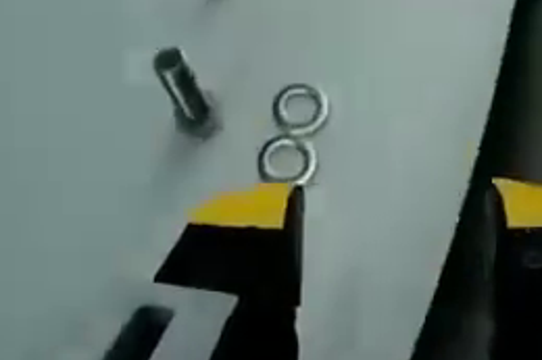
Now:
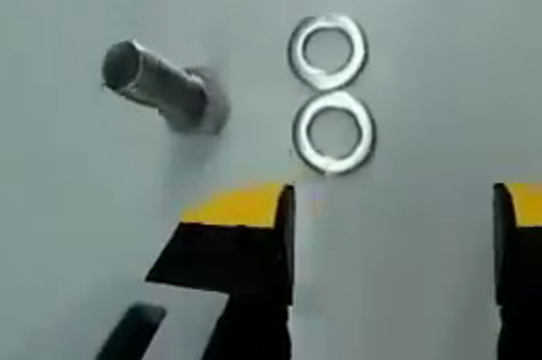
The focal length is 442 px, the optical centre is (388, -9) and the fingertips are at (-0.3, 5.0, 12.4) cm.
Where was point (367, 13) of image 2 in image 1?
[338, 88]
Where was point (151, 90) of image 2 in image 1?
[179, 85]
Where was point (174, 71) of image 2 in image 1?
[196, 84]
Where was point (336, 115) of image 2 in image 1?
[292, 151]
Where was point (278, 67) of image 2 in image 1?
[263, 110]
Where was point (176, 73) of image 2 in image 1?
[197, 86]
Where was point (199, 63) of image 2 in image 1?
[212, 89]
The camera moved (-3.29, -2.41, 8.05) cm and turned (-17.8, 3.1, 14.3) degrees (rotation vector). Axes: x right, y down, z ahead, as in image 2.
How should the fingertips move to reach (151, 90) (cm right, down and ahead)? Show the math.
Same point in image 1: (179, 85)
Lens distortion: too large to triangulate
Depth ≈ 13.8 cm
Right of the camera ≈ -8.4 cm
Down from the camera ≈ 3.5 cm
From the fingertips = (right, down, depth) − fingertips = (-8.4, 3.5, 13.8) − (-0.3, 5.0, 12.4) = (-8.1, -1.5, 1.4) cm
Between the fingers? no
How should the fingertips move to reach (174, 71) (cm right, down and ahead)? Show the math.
Same point in image 1: (196, 84)
Lens distortion: too large to triangulate
Depth ≈ 15.4 cm
Right of the camera ≈ -8.3 cm
Down from the camera ≈ 3.1 cm
From the fingertips = (right, down, depth) − fingertips = (-8.3, 3.1, 15.4) − (-0.3, 5.0, 12.4) = (-8.0, -1.9, 3.0) cm
Between the fingers? no
